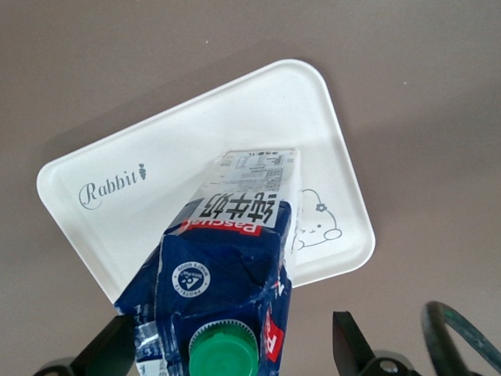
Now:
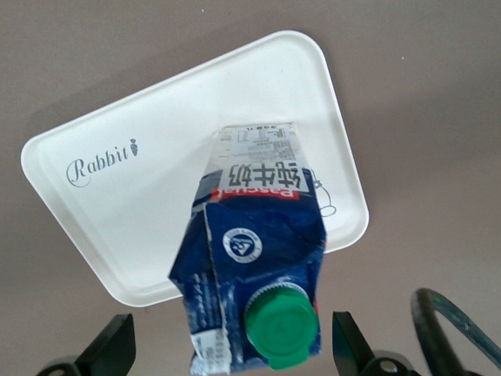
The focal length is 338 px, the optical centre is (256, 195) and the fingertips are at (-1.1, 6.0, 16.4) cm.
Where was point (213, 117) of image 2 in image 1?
[218, 142]
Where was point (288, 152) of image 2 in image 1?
[276, 182]
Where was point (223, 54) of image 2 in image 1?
[226, 83]
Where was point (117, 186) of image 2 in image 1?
[126, 209]
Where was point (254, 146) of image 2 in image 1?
[248, 173]
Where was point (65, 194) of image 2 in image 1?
[78, 216]
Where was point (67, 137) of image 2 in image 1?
[79, 163]
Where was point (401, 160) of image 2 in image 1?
[407, 183]
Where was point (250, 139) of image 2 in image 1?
[247, 166]
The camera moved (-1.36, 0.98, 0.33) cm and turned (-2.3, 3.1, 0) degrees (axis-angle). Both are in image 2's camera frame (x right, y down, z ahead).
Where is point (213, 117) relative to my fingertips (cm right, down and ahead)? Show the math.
Match in image 1: (218, 142)
Lens distortion: small
With the camera's turn undone = (218, 142) rotated by (2.3, -3.1, 0) degrees = (199, 128)
Disparity in x = 199 - 213 = -14 px
Pixels from centre = 199 - 256 = -57 px
Depth = (focal length * move right - pixels from centre * move ahead) / disparity = (338 * (-1.36) - (-57) * 0.33) / (-14) = (-459.68 - (-18.81)) / (-14) = -440.87 / (-14) = 31.5 cm
Right of the camera = (x - centre x) * depth / focal length = (213 - 256) * 31.5 / 338 = -4.0 cm
Down from the camera = (y - centre y) * depth / focal length = (117 - 195) * 31.5 / 338 = -7.3 cm
From the fingertips = (right, down, depth) - fingertips = (-4.0, -7.3, 31.5) - (-1.1, 6.0, 16.4) = (-2.9, -13.3, 15.1) cm
Is that point where the fingertips would close? no
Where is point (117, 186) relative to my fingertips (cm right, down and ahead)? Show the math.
Match in image 1: (126, 209)
Lens distortion: small, but the point shifts too little to triangulate reliably
Estimated depth ≈ 34.3 cm
Right of the camera = (x - centre x) * depth / focal length = (117 - 256) * 34.3 / 338 = -14.1 cm
Down from the camera = (y - centre y) * depth / focal length = (186 - 195) * 34.3 / 338 = -0.9 cm
From the fingertips = (right, down, depth) - fingertips = (-14.1, -0.9, 34.3) - (-1.1, 6.0, 16.4) = (-13.0, -6.9, 17.9) cm
Is that point where the fingertips would close? no
